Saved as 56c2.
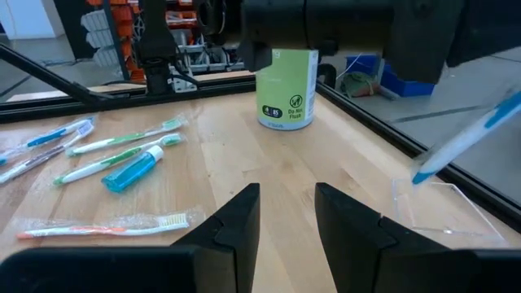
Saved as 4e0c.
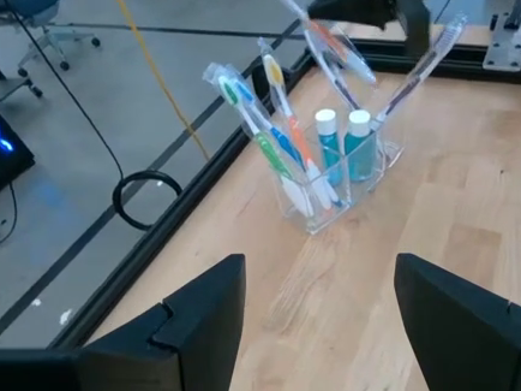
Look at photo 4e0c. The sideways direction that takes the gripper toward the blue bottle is right.
